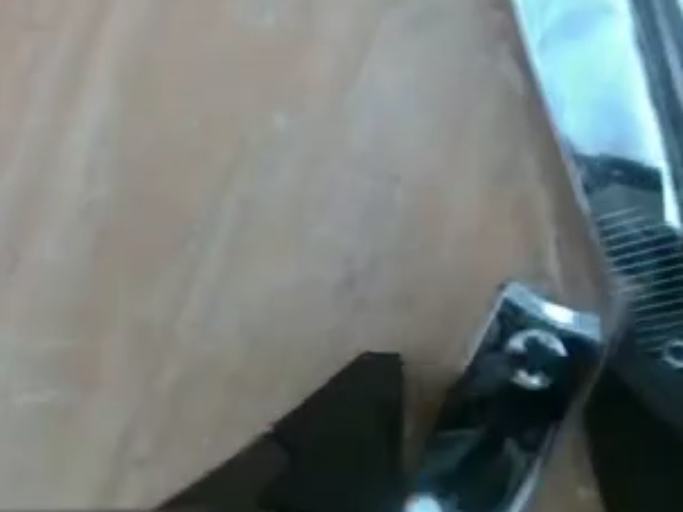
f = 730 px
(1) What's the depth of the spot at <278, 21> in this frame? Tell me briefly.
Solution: It's 101 millimeters away.
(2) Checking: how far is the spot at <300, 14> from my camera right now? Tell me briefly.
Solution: Estimated at 101 millimeters.
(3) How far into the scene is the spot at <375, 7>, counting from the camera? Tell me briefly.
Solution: That's 97 millimeters.
